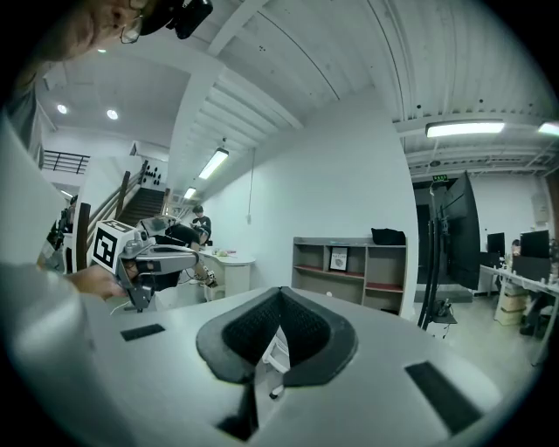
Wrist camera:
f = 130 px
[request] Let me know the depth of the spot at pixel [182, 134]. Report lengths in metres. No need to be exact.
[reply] About 1.45 metres.
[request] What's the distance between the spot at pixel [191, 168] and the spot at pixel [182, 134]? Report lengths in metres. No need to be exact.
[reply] Just about 1.56 metres.
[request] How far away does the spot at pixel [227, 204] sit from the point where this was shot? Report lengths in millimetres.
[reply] Approximately 2725 millimetres.
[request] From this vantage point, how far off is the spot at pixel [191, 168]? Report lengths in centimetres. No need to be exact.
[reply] Maybe 279 centimetres.
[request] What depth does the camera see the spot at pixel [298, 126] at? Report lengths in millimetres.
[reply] It's roughly 1439 millimetres from the lens.
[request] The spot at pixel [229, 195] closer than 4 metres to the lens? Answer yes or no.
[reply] yes
